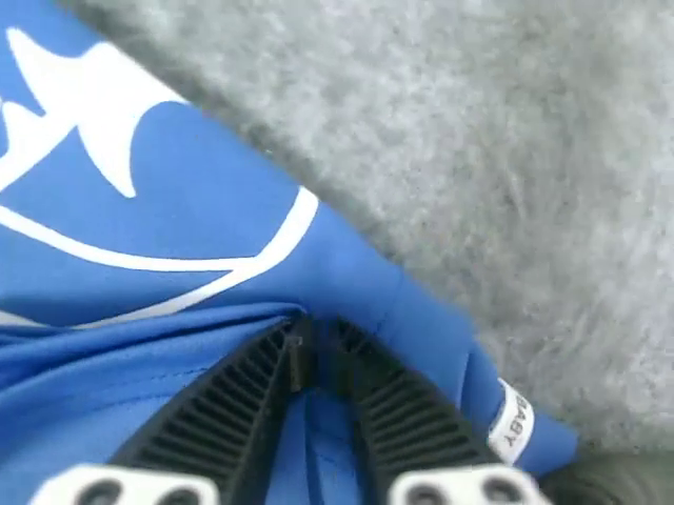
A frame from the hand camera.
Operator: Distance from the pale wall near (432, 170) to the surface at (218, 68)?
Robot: I can't answer that: there isn't a pale wall in the photo.
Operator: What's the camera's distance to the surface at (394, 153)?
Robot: ~125 mm.
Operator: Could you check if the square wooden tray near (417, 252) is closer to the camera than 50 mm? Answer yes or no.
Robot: I don't see the square wooden tray anywhere in the frame.
